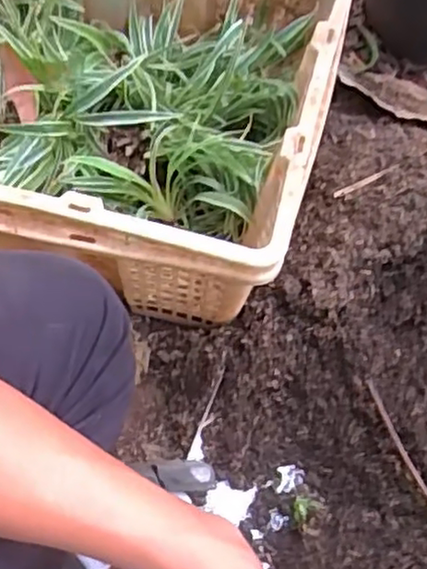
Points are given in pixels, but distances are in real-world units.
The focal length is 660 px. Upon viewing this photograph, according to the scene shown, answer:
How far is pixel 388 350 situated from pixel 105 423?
0.299m

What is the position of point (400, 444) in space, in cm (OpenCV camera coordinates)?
(16.7, 14.6, 58.9)

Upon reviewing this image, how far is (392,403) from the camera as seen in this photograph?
0.598 metres

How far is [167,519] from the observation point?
1.257ft

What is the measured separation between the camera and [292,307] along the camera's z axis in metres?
0.622

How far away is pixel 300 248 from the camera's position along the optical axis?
0.658 m

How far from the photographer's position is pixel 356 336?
605mm

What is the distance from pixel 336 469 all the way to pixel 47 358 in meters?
0.325

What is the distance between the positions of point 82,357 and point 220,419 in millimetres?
230

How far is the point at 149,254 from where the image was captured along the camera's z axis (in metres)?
0.521

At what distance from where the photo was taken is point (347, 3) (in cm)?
62.8

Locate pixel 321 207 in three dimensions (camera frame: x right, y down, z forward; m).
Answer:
(0.107, -0.071, 0.689)

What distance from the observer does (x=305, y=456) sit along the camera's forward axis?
620 millimetres

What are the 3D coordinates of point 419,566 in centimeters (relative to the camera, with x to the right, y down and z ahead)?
(17.5, 24.1, 54.2)

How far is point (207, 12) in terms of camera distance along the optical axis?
2.424 feet

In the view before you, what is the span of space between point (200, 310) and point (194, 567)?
0.294 metres
